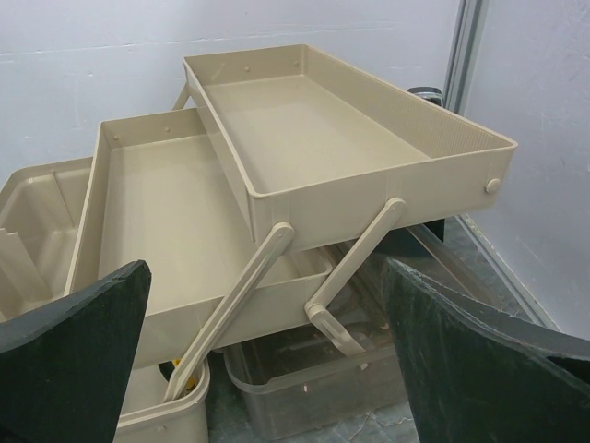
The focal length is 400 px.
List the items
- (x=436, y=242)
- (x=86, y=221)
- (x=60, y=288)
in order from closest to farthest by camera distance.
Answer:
(x=86, y=221), (x=436, y=242), (x=60, y=288)

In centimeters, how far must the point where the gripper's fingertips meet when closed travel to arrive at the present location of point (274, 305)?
10.4

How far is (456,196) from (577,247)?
290 mm

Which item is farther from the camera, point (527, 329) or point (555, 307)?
point (555, 307)

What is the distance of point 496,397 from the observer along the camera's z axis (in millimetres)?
78

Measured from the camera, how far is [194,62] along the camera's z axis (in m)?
0.499

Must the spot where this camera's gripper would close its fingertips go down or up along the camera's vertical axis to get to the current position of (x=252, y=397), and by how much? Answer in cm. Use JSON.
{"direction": "down", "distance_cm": 9.7}

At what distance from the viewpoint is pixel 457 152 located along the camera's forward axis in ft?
0.960

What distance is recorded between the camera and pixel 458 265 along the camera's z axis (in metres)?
0.354

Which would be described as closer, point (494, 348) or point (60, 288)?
point (494, 348)

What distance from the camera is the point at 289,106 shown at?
1.478ft

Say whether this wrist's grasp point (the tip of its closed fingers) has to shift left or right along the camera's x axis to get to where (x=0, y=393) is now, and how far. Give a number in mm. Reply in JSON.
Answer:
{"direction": "left", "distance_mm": 39}

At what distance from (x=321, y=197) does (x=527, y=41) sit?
1.450 ft

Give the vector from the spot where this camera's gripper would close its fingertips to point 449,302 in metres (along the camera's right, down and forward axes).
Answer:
(0.050, 0.002, -0.047)

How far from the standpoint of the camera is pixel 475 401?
8.5 centimetres

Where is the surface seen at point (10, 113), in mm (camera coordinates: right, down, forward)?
(-475, -180, 628)

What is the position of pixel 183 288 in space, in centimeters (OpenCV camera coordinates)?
(-8.5, 5.1, 29.7)

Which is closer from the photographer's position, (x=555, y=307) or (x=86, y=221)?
(x=86, y=221)

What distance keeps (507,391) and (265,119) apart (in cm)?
38.3

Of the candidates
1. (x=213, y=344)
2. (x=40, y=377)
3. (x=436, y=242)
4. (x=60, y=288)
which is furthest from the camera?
(x=60, y=288)

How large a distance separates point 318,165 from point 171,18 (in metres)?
0.409

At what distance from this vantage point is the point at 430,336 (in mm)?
107

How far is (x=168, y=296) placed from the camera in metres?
0.291

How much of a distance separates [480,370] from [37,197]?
604 mm

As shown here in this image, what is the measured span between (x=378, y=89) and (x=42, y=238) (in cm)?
48.3

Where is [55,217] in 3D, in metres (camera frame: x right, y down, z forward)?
(-0.351, -0.006, 0.558)

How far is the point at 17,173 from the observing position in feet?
1.674
